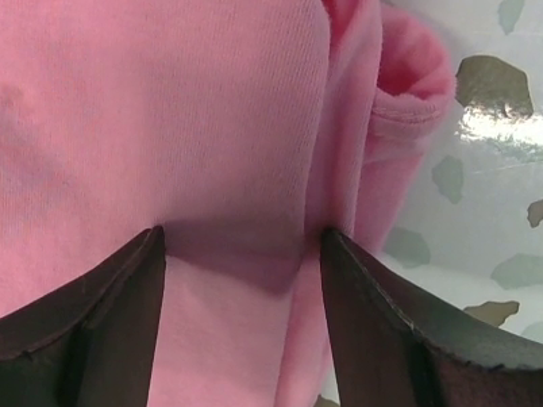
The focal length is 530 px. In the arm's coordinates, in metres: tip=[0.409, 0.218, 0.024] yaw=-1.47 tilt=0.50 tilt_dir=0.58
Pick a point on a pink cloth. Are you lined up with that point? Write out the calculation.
Pink cloth: at (74, 46)
Where the gripper would land: (240, 239)
Error right in the image ≈ -0.039 m
Error up in the image ≈ 0.053 m
Image right, in the arm's axes = (cos(yaw), sin(yaw)) = (cos(-1.47), sin(-1.47)) = (0.101, -0.995)
Image up, in the arm's axes = (-sin(yaw), cos(yaw)) = (0.995, 0.101)
Move = error right * image right + error up * image up = -0.039 * (0.101, -0.995) + 0.053 * (0.995, 0.101) = (0.049, 0.044) m
Target = tip + move = (0.409, 0.218) + (0.049, 0.044) = (0.458, 0.262) m
Distance to move = sqrt(0.049^2 + 0.044^2) = 0.066 m
Lined up (within 0.02 m)? 0.066 >= 0.02, so no
